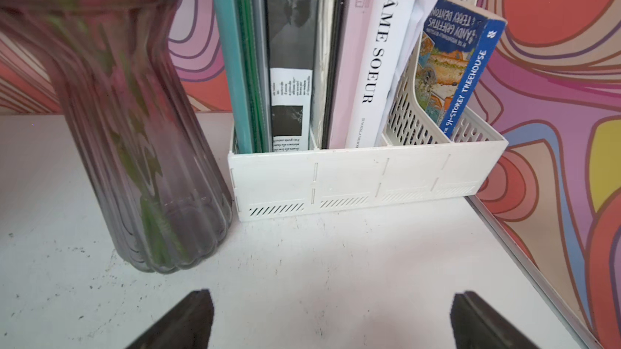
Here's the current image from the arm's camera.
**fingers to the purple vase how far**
15.7 cm away.

